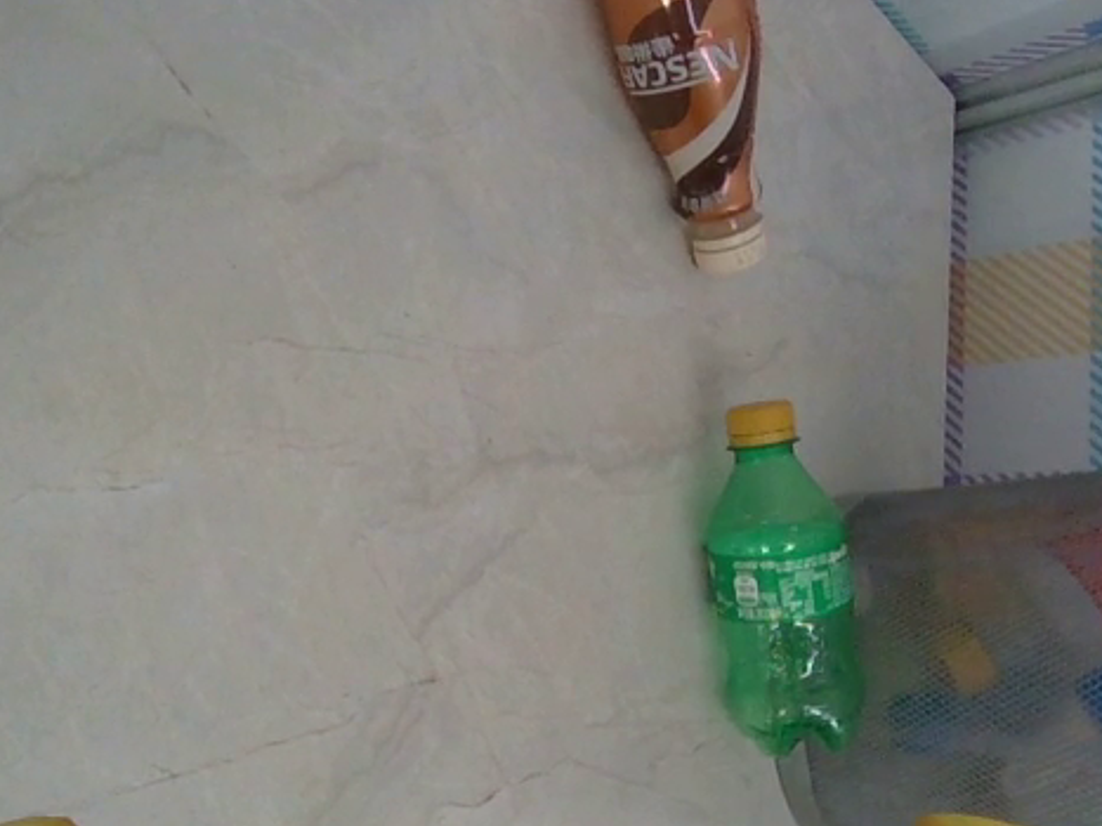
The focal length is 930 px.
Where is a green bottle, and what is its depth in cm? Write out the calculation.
Position in the image: (779, 586)
Endpoints: (756, 403), (801, 743)
Apparent size = √((801 − 756)² + (743 − 403)²) = 343 px
Physical size ≈ 15.7 cm
Distance = focal length × physical size ÷ apparent size = 930 × 15.7 ÷ 343 = 42.6 cm
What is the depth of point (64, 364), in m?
0.235
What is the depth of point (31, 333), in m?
0.229
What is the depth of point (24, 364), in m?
0.228
